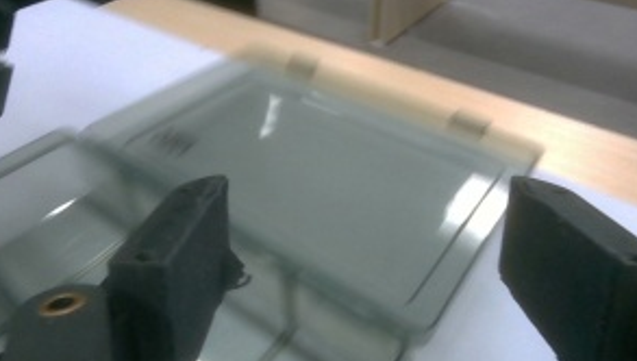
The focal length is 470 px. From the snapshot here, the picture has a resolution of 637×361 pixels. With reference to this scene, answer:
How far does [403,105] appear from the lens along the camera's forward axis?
35.6 centimetres

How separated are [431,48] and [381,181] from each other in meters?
1.64

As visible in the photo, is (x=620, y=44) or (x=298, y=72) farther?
(x=620, y=44)

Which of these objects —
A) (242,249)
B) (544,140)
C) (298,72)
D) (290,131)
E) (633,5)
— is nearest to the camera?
(242,249)

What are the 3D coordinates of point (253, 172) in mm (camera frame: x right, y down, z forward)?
(-37, -4, 268)

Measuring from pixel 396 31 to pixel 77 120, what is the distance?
1686 mm

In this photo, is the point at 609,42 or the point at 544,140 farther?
the point at 609,42

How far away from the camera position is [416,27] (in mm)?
1916

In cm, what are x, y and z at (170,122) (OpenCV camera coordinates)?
(-9.5, -3.7, 30.4)

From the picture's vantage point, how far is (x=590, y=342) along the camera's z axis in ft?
0.23

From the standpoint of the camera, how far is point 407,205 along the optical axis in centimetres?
24.8

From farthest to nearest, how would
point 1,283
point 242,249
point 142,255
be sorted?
point 1,283
point 242,249
point 142,255

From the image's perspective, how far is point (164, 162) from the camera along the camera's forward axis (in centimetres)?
27.2

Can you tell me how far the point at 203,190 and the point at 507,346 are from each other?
153 millimetres

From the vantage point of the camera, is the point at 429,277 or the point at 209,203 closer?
the point at 209,203

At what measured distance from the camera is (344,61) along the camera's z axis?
40.6 centimetres

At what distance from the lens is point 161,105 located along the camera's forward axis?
319mm

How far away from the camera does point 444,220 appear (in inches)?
9.48

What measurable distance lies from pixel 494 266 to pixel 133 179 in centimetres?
17.2

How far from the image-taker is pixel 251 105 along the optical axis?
0.31 meters

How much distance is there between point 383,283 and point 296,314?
47 mm

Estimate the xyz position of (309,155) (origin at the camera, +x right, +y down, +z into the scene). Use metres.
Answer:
(-0.005, -0.015, 0.278)

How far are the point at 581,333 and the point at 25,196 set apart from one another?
242 mm
